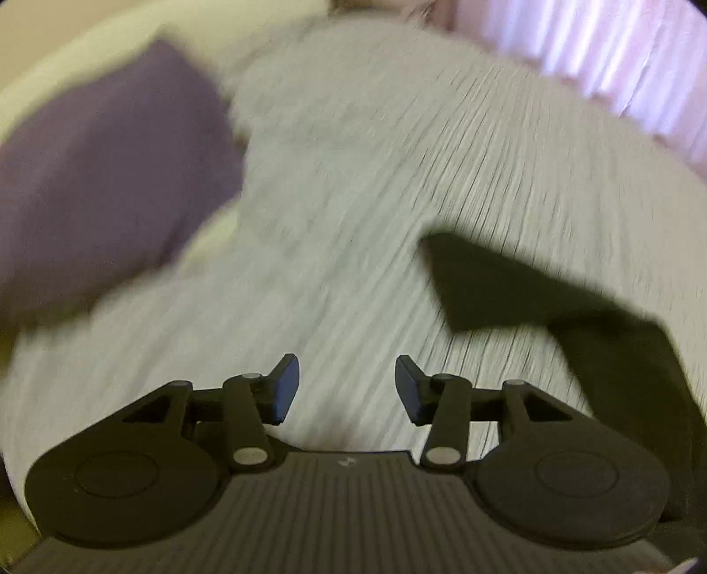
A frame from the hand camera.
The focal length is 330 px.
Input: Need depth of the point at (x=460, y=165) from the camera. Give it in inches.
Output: The depth is 16.8 inches.
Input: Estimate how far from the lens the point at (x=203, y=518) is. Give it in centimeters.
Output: I'd say 4.2 centimeters.
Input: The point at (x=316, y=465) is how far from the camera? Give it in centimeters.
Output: The point at (x=316, y=465) sits about 6.0 centimeters away.
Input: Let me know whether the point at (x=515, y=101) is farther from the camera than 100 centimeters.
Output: No
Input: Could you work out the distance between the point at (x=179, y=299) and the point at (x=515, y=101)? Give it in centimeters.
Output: They're about 68.3 centimeters apart.
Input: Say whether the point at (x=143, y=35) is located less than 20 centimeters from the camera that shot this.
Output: No
